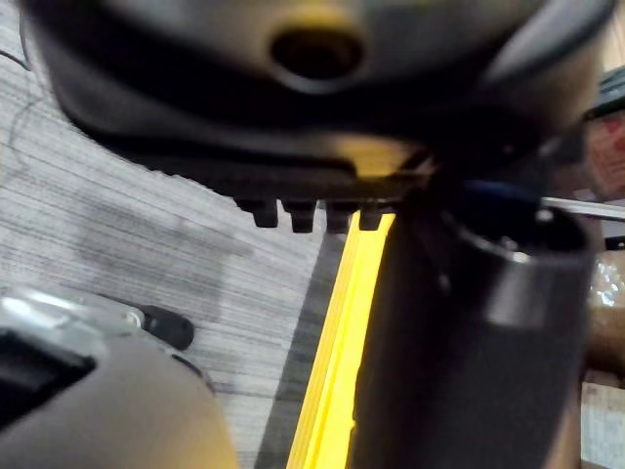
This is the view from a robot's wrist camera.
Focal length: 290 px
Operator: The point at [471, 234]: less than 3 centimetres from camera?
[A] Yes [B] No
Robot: B
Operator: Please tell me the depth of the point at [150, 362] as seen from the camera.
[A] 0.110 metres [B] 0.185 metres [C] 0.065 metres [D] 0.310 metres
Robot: A
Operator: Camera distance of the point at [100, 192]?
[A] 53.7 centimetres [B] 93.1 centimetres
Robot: A
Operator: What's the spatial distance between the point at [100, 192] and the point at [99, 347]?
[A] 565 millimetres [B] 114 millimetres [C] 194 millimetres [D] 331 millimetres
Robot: A
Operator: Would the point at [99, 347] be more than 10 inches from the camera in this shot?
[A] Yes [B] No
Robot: B
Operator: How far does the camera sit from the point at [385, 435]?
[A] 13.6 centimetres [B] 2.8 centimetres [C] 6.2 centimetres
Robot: C
